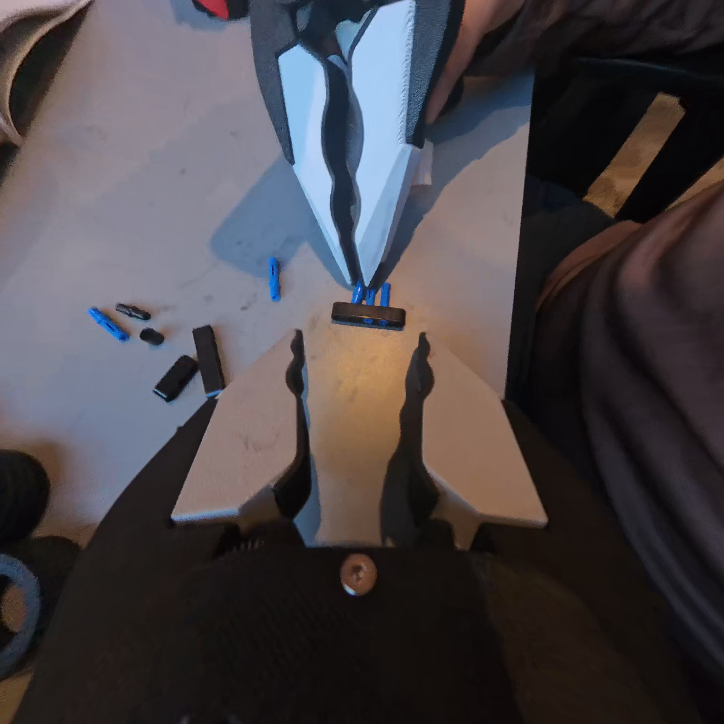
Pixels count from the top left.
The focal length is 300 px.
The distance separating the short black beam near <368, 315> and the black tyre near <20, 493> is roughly 6.5 inches.
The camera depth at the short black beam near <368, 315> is 6.2 inches.
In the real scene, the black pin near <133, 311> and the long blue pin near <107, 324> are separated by 0.5 inches, point to point.
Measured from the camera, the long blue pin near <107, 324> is 6.1 inches away.
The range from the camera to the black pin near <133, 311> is 6.1 inches.
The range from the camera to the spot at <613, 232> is 11.1 inches.
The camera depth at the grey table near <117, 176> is 7.3 inches.
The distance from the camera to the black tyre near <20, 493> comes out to 4.9 inches.
